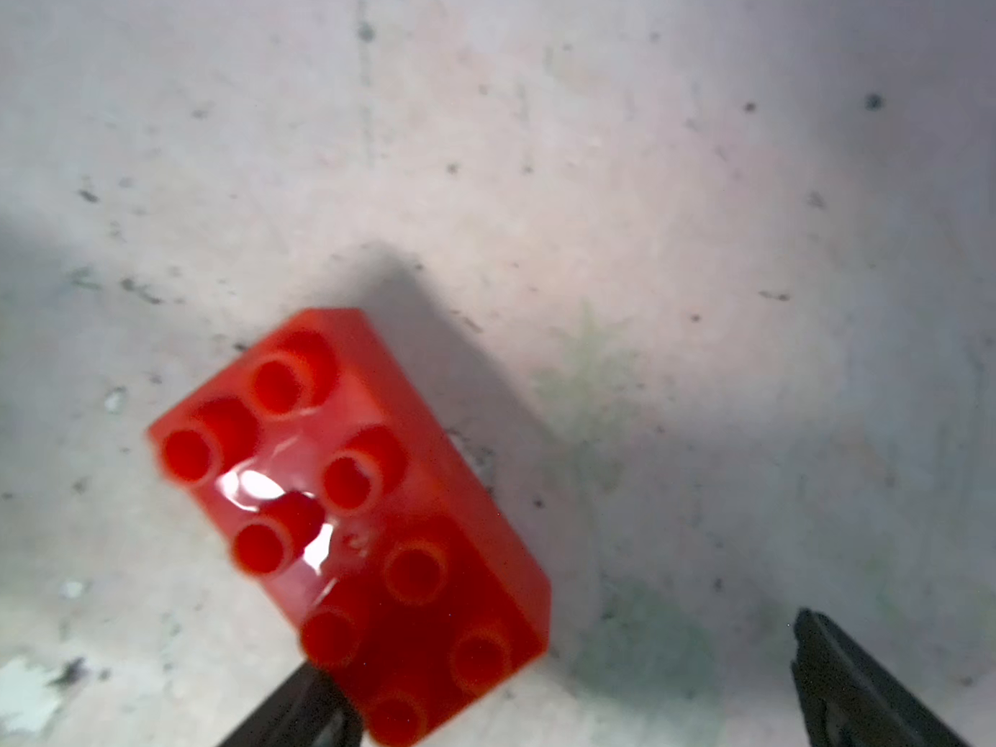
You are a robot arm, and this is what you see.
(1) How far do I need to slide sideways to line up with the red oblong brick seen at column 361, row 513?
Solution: Left: 3.2 centimetres
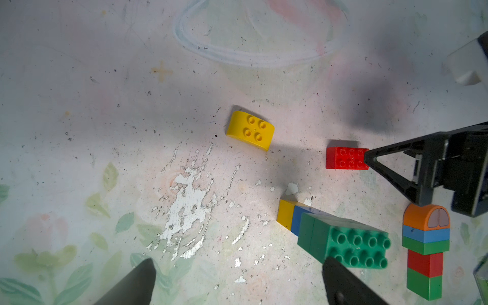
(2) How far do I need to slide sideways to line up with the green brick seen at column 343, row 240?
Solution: Right: 8.4 centimetres
